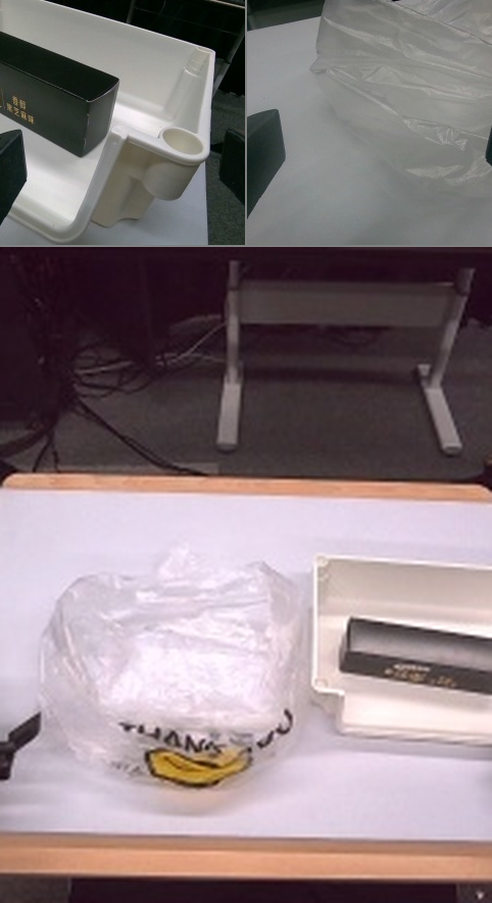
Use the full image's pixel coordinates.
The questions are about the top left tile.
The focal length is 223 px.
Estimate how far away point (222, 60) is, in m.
1.714
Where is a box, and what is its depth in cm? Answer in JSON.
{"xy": [19, 81], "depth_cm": 17.0}
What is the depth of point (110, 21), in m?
0.252
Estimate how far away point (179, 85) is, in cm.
24.6
